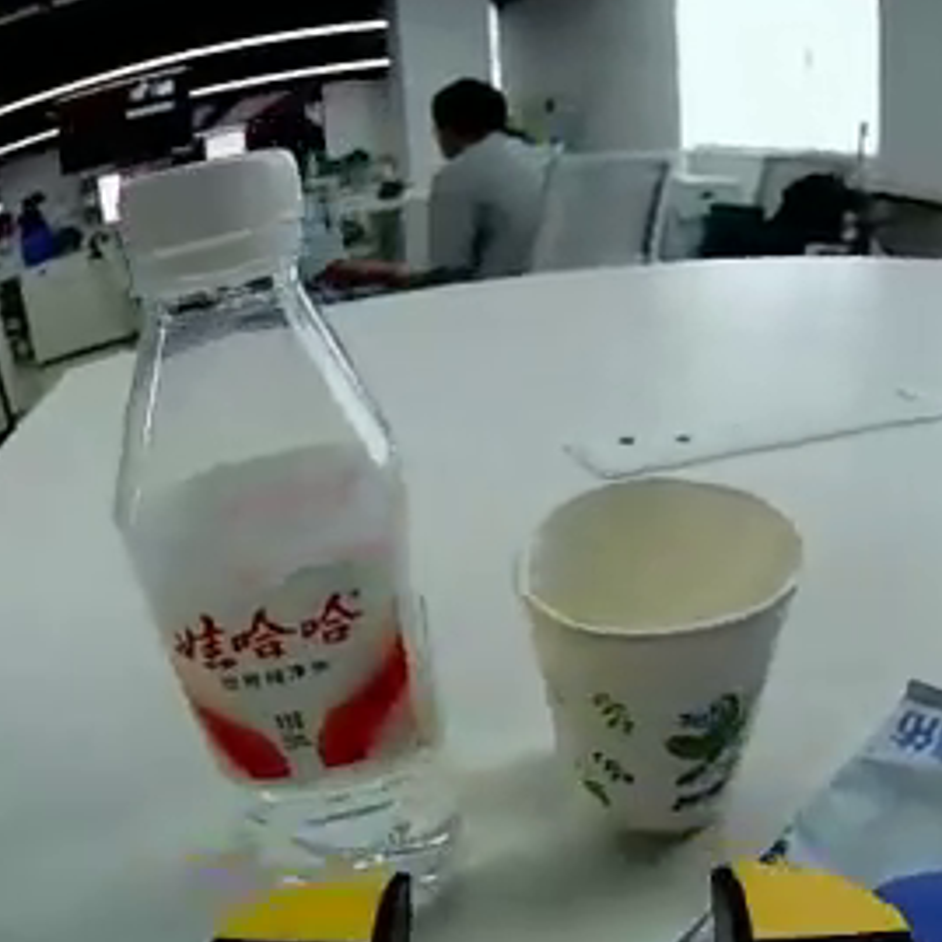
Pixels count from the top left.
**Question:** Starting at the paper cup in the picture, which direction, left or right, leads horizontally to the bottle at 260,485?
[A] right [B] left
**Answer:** [B]

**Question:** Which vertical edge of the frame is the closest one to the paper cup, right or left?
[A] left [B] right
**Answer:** [B]

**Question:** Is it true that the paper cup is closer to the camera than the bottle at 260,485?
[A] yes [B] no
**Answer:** [B]

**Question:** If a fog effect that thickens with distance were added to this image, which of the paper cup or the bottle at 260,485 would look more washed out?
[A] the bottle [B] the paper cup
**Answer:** [B]

